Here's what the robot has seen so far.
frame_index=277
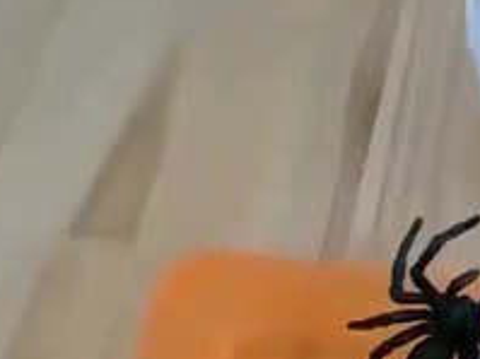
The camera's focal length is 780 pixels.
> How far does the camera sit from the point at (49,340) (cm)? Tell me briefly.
Estimated at 35.0cm.
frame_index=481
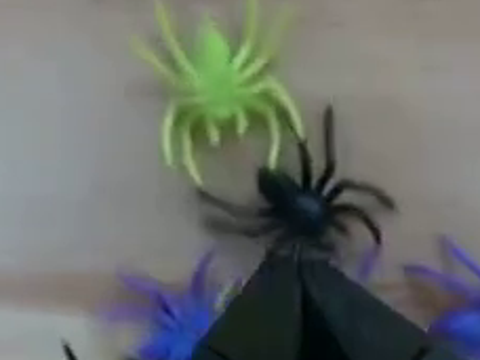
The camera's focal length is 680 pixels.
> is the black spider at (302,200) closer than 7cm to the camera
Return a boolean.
False
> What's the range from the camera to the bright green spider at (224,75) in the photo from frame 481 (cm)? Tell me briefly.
Depth: 12.2cm.
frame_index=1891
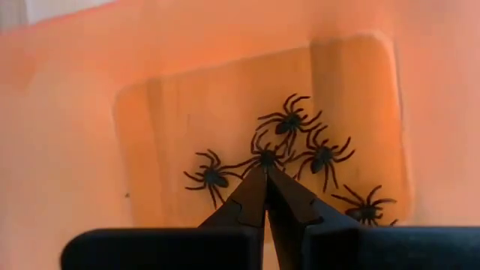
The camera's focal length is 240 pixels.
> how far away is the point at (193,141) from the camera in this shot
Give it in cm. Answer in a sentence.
I'd estimate 14.8cm.
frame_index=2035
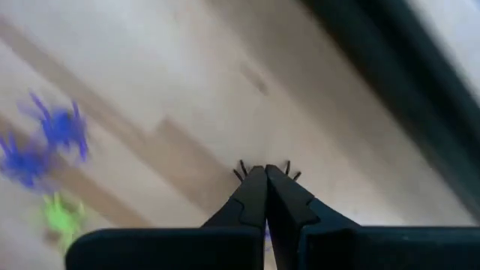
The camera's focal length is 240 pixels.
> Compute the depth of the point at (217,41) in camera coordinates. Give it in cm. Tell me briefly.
8.9cm.
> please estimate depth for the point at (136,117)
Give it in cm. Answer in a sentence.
It's about 10.3cm away.
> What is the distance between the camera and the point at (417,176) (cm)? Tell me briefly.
Maybe 10.5cm.
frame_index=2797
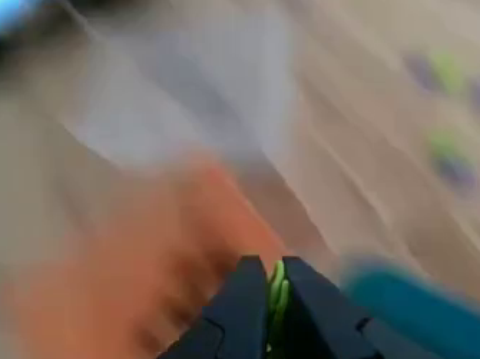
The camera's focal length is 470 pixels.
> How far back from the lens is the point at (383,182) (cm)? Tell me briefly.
Looks like 35.4cm.
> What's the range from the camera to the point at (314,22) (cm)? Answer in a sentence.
The depth is 46.8cm.
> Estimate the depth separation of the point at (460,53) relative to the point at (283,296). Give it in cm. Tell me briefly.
By about 30.3cm.
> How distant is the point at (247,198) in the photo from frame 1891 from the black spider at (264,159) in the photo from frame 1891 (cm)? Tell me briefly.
Approximately 6.8cm.
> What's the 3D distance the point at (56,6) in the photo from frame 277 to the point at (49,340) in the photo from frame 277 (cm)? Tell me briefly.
18.2cm or so.
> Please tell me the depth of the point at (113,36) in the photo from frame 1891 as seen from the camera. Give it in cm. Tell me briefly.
Maybe 15.3cm.
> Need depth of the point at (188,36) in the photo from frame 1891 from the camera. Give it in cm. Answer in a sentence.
It's roughly 14.5cm from the lens.
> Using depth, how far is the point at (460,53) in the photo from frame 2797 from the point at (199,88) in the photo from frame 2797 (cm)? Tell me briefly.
approx 23.8cm
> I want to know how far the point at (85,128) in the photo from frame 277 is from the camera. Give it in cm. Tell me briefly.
Around 39.9cm.
